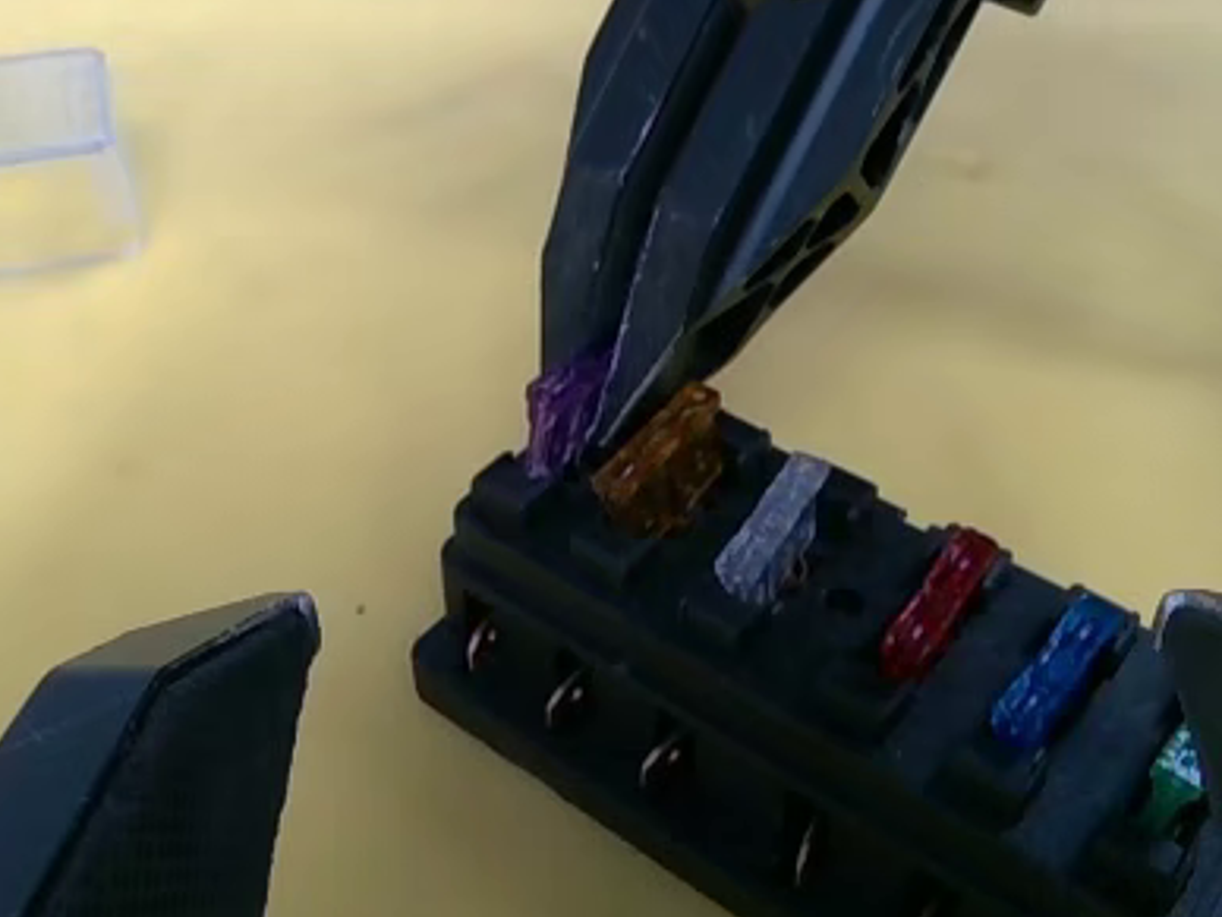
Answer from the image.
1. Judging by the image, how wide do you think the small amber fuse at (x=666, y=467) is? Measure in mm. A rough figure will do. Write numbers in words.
eleven millimetres
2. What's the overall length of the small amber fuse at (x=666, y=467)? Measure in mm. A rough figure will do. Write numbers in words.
seventeen millimetres
